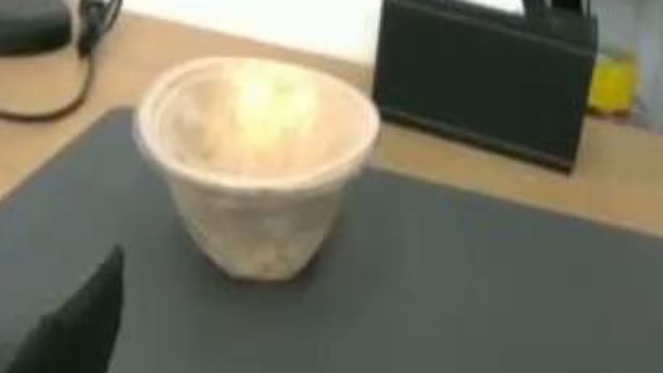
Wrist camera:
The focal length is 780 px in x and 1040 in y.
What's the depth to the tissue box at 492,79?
The camera is 71.6 cm from the tissue box at 492,79.
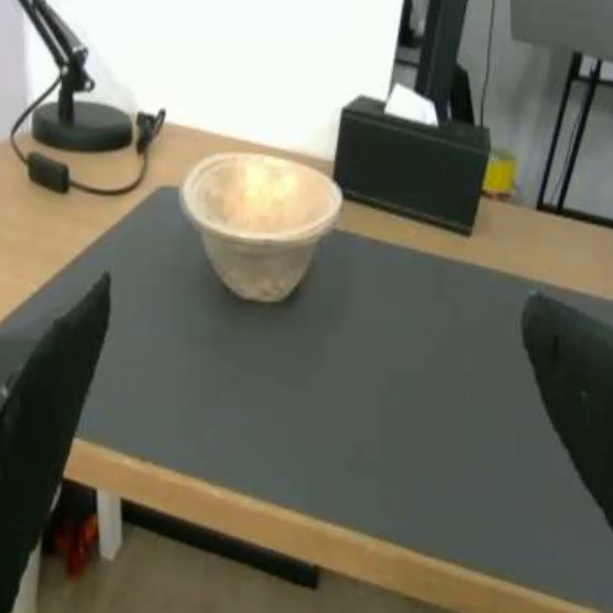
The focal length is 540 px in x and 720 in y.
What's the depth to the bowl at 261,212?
The camera is 57.3 cm from the bowl at 261,212.
